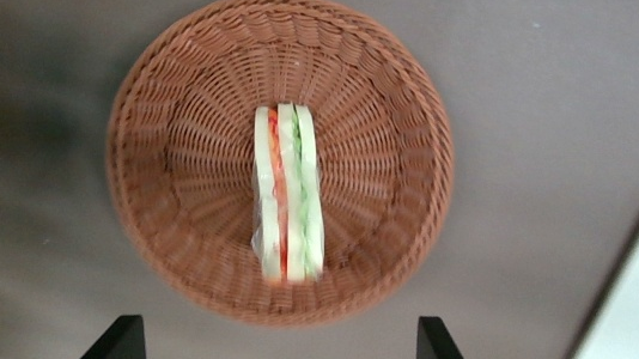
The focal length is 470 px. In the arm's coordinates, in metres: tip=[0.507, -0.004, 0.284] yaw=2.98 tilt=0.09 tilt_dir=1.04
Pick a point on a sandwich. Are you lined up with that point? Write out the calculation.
Sandwich: at (288, 195)
Spot straight below the gripper: (311, 170)
Offset right in the image ≈ -0.018 m
Offset up in the image ≈ -0.016 m
Image right, in the arm's axes = (cos(yaw), sin(yaw)) = (cos(2.98), sin(2.98)) = (-0.987, 0.161)
Image up, in the arm's axes = (-sin(yaw), cos(yaw)) = (-0.161, -0.987)
Move = offset right * image right + offset up * image up = -0.018 * (-0.987, 0.161) + (-0.016) * (-0.161, -0.987) = (0.020, 0.013) m
New position = tip + move = (0.507, -0.004) + (0.020, 0.013) = (0.527, 0.009) m
Distance to move = sqrt(0.020^2 + 0.013^2) = 0.024 m
Lined up (within 0.02 m)? 0.024 >= 0.02, so no
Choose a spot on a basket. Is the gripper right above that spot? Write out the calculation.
Basket: at (172, 156)
Spot straight below the gripper: (311, 170)
Offset right in the image ≈ -0.134 m
Offset up in the image ≈ -0.002 m
Image right, in the arm's axes = (cos(yaw), sin(yaw)) = (cos(2.98), sin(2.98)) = (-0.987, 0.161)
Image up, in the arm's axes = (-sin(yaw), cos(yaw)) = (-0.161, -0.987)
Move = offset right * image right + offset up * image up = -0.134 * (-0.987, 0.161) + (-0.002) * (-0.161, -0.987) = (0.133, -0.020) m
New position = tip + move = (0.507, -0.004) + (0.133, -0.020) = (0.640, -0.024) m
Distance to move = sqrt(0.133^2 + (-0.020)^2) = 0.134 m
Lined up (within 0.02 m)? 0.134 >= 0.02, so no
